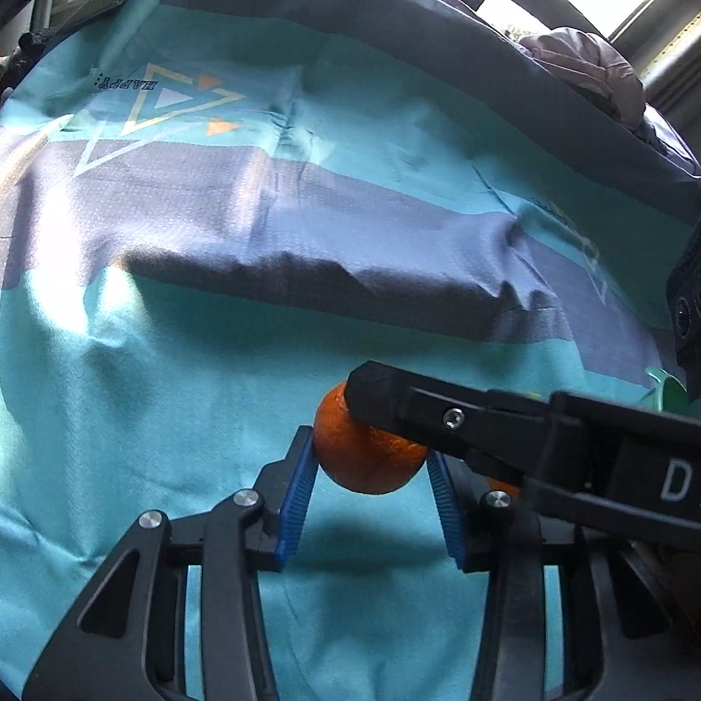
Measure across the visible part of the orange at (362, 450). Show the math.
True size ≈ 3.8 cm
Edge pixels: (316, 412), (404, 485)
Size in pixels = √((404 − 316)² + (485 − 412)²) = 114 px
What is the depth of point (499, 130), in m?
0.388
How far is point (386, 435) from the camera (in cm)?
10.0
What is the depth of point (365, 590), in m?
0.124
